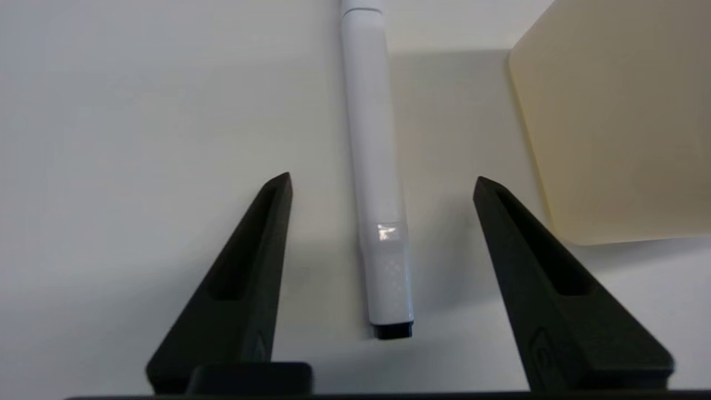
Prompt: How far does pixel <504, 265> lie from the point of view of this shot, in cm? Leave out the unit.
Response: 10.5

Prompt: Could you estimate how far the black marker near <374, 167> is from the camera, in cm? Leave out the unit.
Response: 13.6

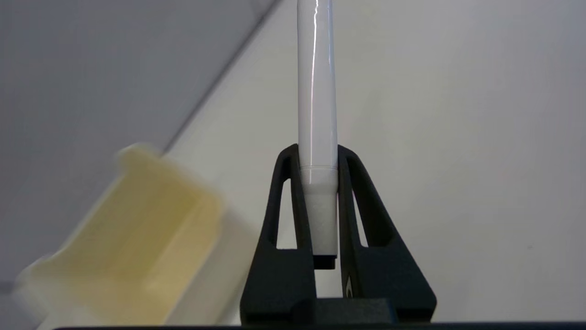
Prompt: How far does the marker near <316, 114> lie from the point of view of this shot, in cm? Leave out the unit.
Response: 12.2

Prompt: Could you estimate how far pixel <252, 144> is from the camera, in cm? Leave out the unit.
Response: 35.7

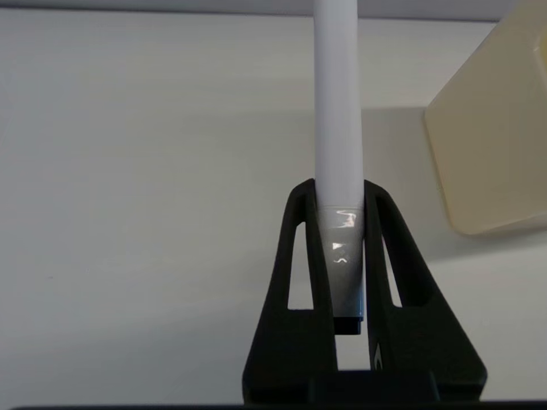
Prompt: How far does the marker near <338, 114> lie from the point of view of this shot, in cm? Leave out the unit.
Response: 11.3

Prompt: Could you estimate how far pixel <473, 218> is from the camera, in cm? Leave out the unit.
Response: 20.3

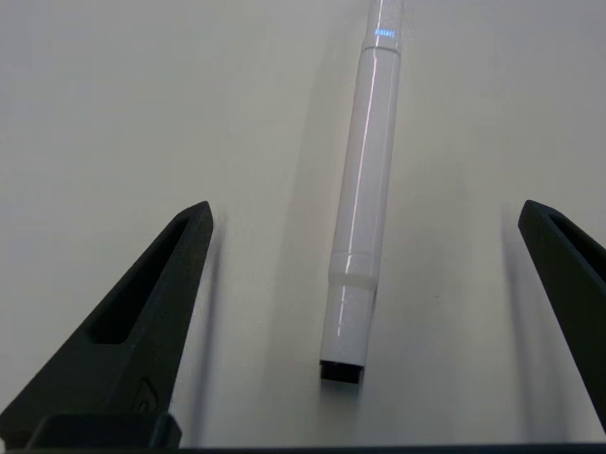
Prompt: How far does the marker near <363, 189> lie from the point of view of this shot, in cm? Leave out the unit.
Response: 14.0

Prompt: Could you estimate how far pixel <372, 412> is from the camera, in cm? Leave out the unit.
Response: 12.3

